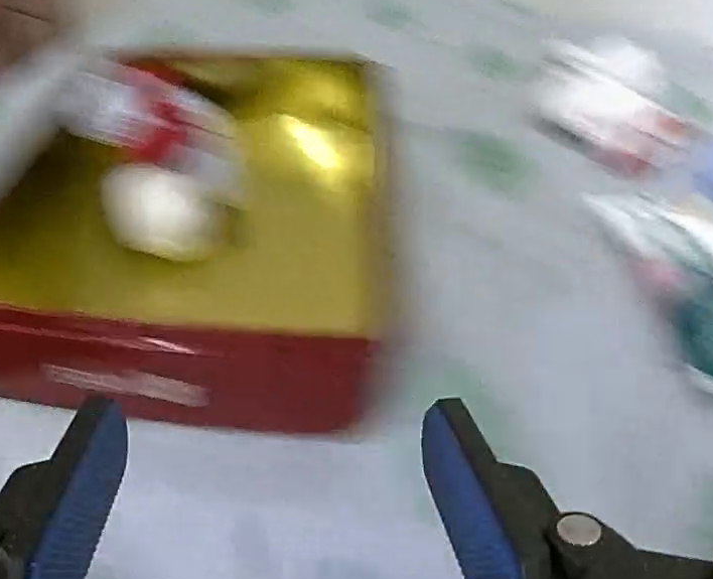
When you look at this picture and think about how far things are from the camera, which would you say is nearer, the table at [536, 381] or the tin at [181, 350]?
the tin
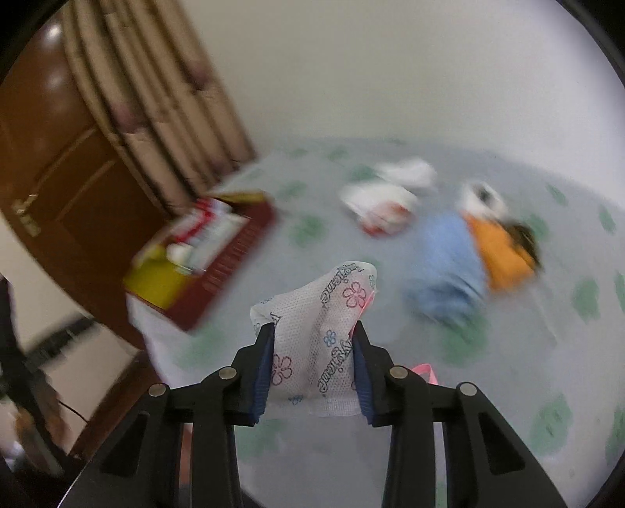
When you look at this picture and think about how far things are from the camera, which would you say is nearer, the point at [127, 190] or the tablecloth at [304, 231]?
the tablecloth at [304, 231]
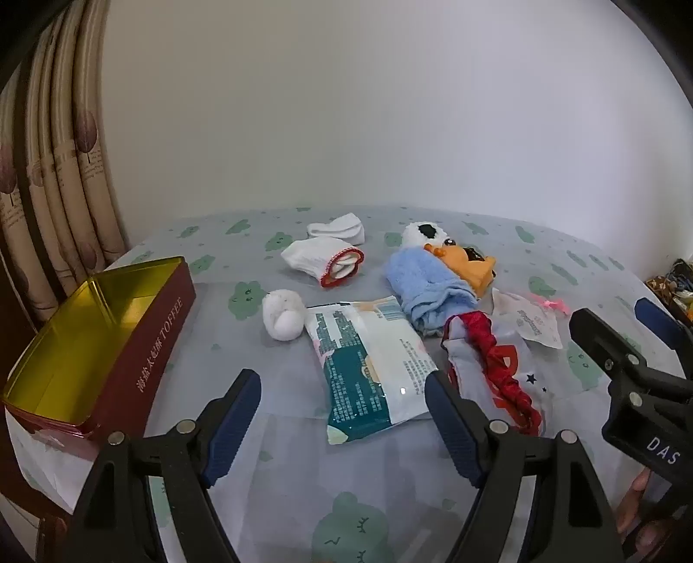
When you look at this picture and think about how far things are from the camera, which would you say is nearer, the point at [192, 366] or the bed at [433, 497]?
the bed at [433, 497]
